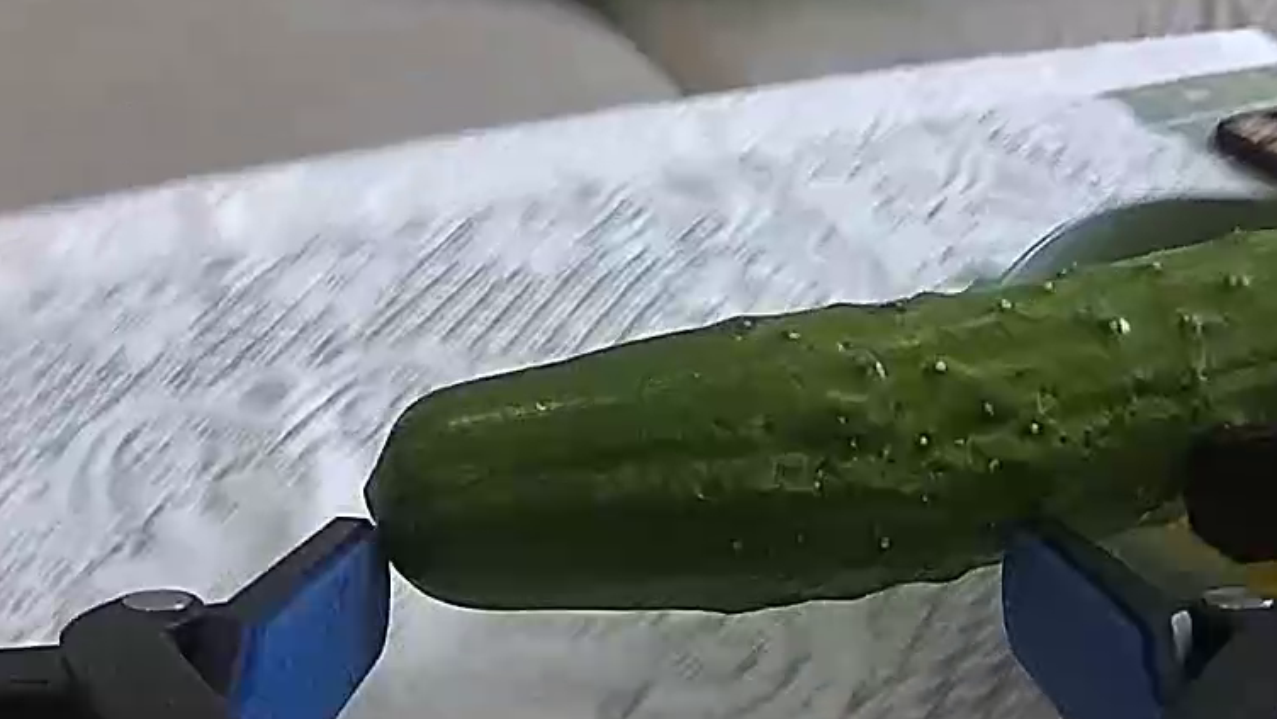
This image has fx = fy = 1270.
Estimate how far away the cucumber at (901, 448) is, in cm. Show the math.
True span ≈ 3.5 cm
Edges: (876, 305), (925, 581)
Span in pixels = sqrt((925 - 876)^2 + (581 - 305)^2) = 280 px
Depth = focal length * true span / span in pixels = 1270 * 3.5 / 280 = 15.9 cm
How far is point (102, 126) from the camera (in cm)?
57.5
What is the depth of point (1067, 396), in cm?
15.2
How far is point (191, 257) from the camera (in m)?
0.465
